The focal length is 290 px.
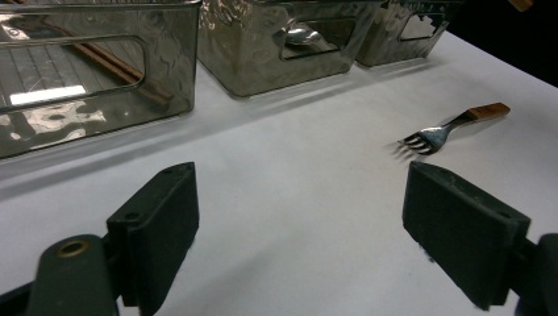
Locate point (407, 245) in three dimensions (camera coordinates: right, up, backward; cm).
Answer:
(7.7, -5.2, -17.1)

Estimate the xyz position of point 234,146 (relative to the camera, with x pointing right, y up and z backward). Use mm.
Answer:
(-30, 8, -194)

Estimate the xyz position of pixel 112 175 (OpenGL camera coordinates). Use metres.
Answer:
(-0.091, -0.010, -0.156)

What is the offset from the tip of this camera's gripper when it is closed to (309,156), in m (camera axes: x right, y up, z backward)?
(0.013, 0.009, -0.092)

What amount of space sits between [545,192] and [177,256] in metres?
0.30

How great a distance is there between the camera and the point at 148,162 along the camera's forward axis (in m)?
0.17

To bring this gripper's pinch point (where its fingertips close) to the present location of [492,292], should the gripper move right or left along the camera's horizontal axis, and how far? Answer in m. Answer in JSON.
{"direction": "right", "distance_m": 0.042}

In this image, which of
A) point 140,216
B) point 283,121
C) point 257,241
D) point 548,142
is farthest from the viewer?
point 548,142

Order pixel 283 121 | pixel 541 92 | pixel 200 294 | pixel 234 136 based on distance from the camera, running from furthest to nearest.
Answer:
pixel 541 92
pixel 283 121
pixel 234 136
pixel 200 294

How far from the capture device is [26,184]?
141mm

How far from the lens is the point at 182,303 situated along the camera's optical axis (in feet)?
0.40

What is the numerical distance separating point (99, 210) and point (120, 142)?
0.05 metres

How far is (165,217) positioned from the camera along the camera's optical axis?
2.79 inches

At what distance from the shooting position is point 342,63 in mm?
286

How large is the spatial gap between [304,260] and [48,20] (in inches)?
6.21

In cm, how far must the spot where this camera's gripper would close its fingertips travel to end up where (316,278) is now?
6.2

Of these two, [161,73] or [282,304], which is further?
[161,73]

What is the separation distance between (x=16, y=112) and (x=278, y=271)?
145mm

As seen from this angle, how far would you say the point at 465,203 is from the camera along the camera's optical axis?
0.07m

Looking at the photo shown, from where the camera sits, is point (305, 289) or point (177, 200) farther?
point (305, 289)

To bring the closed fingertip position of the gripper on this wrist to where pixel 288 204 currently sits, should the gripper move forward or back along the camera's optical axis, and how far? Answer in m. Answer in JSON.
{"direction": "forward", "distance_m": 0.057}

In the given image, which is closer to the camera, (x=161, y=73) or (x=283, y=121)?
(x=161, y=73)

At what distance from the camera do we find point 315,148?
213mm

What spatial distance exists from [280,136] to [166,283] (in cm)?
15.1

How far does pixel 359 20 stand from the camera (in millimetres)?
251

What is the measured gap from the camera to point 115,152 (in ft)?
0.55

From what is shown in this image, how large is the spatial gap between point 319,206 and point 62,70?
20.3cm
